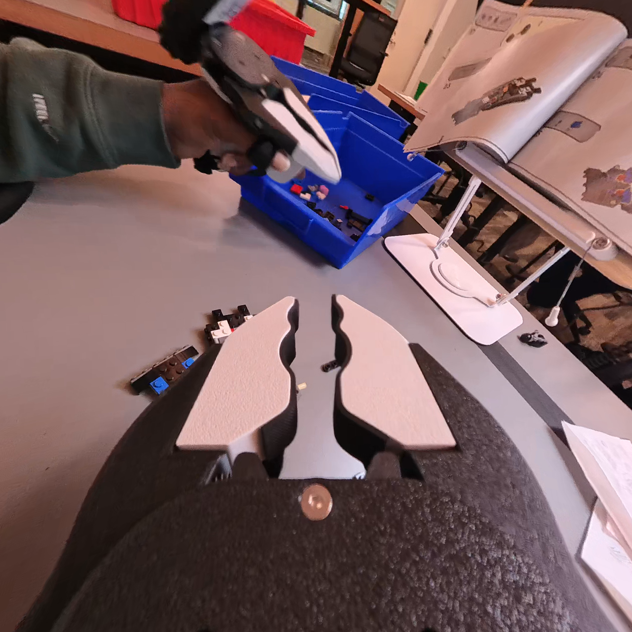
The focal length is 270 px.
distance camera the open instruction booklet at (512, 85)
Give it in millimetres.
Around 279 millimetres.

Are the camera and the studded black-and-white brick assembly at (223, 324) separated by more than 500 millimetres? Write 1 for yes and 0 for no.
0

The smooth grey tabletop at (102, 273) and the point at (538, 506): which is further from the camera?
The smooth grey tabletop at (102, 273).

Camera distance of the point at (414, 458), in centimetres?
Around 6.1 centimetres.

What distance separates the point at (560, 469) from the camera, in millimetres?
Around 270 millimetres.

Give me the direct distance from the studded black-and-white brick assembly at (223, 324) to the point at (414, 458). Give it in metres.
Around 0.199 metres.

